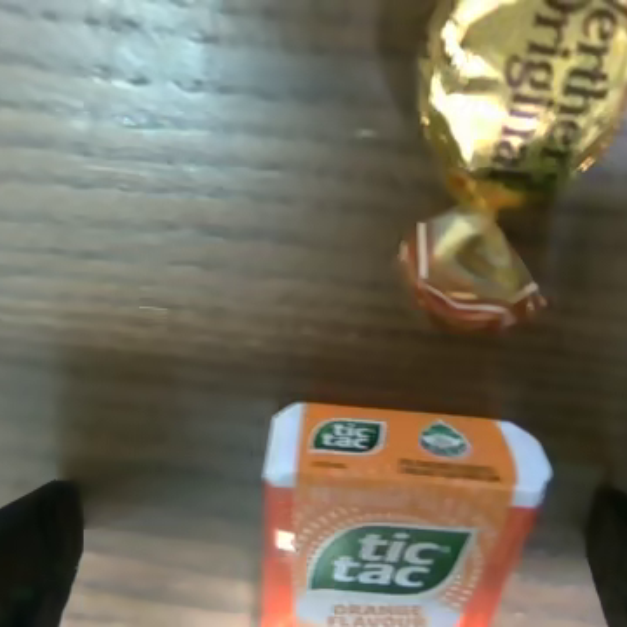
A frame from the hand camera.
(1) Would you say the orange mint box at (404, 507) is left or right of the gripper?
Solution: Right, that's it.
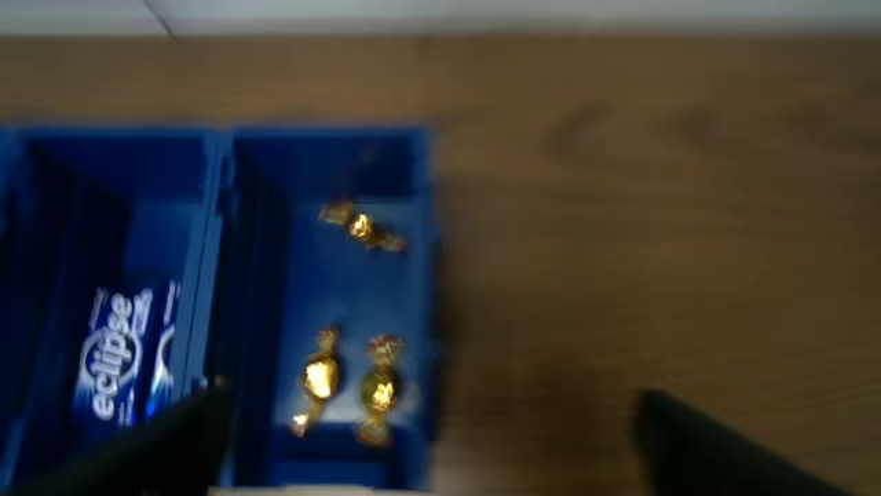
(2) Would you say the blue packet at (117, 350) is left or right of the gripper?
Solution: Left, that's it.
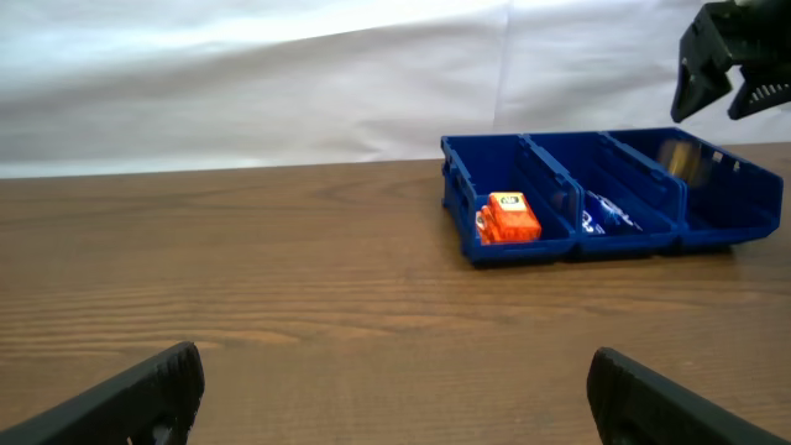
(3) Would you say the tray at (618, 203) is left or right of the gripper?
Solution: Right, that's it.
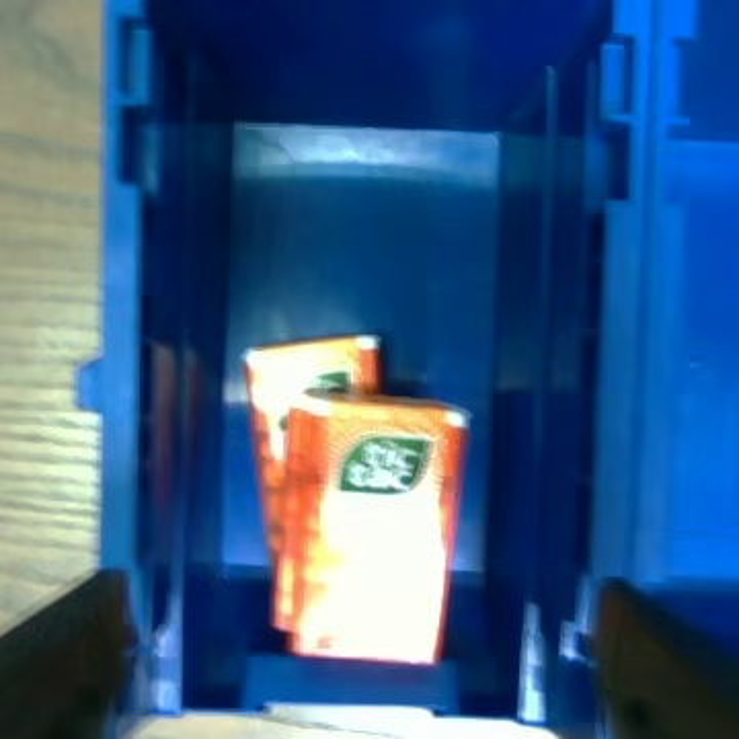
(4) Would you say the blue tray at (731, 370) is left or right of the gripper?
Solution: Right, that's it.
